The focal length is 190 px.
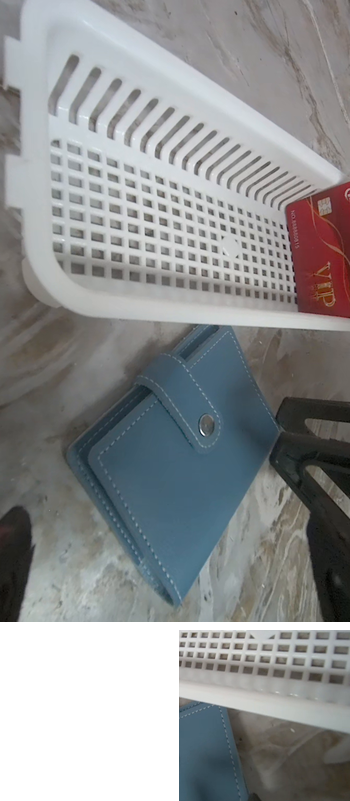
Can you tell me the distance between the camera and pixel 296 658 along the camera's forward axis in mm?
120

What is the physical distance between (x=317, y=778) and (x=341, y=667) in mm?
56

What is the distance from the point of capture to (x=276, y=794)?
4.58 inches

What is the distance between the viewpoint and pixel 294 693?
0.386ft

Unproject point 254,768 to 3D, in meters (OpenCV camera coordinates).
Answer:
(-0.007, 0.030, 0.120)

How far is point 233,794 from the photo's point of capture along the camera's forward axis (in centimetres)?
10.6

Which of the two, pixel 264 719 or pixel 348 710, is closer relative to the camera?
pixel 348 710

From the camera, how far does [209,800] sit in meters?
0.11

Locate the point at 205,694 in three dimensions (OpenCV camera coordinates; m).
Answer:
(-0.027, -0.009, 0.084)

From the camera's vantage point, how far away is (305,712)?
0.250 feet

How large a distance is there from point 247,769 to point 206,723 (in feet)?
0.12

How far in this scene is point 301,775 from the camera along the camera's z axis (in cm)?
11.5

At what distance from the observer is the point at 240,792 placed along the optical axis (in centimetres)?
10.6

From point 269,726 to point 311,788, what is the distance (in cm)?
3.6

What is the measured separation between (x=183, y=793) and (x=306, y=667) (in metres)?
0.10

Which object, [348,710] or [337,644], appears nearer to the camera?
[348,710]

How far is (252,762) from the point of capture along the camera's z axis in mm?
120

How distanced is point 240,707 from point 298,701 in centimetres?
2.2

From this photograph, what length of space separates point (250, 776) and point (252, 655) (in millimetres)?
71

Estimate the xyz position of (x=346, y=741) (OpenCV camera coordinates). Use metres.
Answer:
(0.038, 0.011, 0.114)
